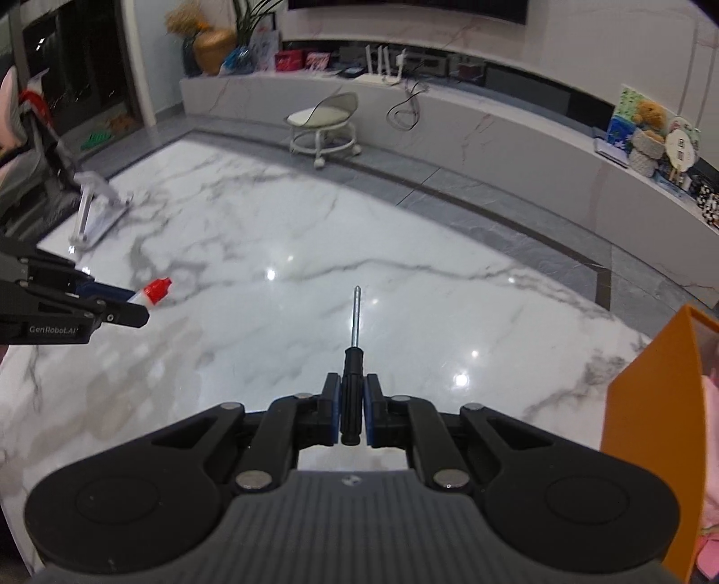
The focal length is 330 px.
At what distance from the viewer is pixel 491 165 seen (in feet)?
3.857

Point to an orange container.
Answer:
(651,431)

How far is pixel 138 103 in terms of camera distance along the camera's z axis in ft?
6.268

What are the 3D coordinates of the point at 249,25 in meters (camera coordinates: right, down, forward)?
(-0.621, -1.655, 1.425)

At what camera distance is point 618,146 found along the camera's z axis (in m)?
0.942

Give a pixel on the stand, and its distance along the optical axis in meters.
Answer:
[96, 215], 0.421 meters

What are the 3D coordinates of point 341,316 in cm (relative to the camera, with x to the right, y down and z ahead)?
(-1.1, 1.2, 29.6)

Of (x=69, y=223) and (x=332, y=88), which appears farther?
(x=332, y=88)

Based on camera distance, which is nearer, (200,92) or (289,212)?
(289,212)

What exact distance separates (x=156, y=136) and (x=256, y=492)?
2.537 meters

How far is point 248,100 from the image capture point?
168.0 cm

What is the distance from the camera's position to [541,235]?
1.035 m

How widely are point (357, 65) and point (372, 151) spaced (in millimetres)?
511

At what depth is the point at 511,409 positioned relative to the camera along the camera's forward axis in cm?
23.4

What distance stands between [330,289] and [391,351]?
0.087m

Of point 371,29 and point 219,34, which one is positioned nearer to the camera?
point 371,29

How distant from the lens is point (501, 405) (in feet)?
0.777

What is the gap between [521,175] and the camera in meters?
1.122

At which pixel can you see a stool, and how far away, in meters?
(324,123), 1.214 meters

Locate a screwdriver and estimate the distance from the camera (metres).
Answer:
[352,382], 0.131 metres

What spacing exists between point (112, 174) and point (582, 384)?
221.4 cm
